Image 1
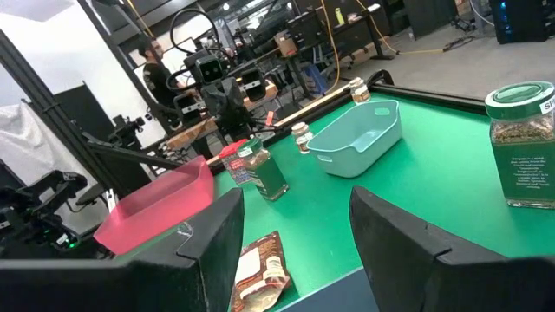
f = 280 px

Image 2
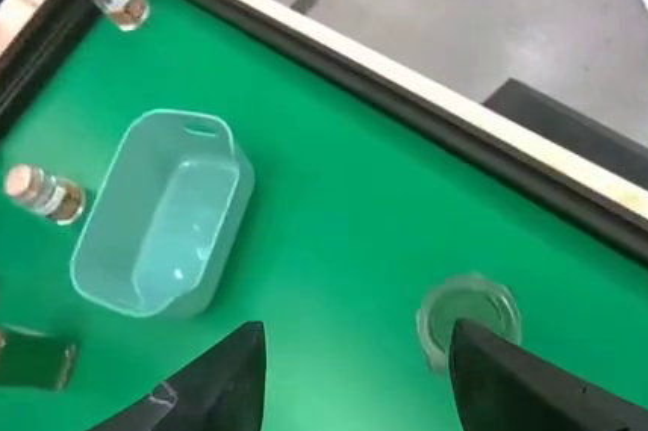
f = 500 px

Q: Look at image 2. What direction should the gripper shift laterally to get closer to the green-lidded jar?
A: Left.
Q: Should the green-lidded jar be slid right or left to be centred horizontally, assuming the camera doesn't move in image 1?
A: Left.
